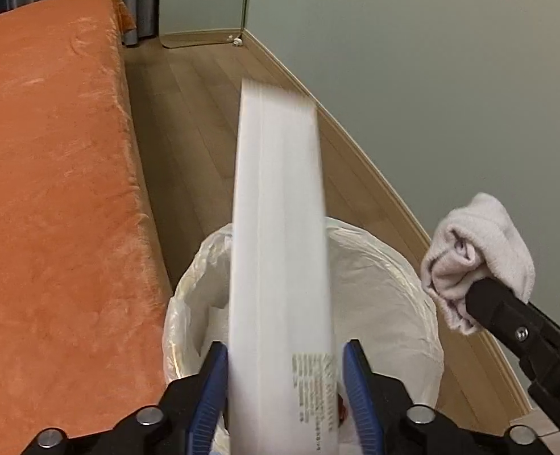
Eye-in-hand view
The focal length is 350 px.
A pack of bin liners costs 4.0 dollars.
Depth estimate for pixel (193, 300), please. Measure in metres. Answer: Approx. 0.289 m.
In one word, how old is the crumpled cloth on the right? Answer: Unknown
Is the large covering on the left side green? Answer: No, it's orange.
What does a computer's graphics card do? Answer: It processes and produces the images shown on the screen.
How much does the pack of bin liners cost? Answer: 4.0 dollars
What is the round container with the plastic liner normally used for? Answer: Holding trash
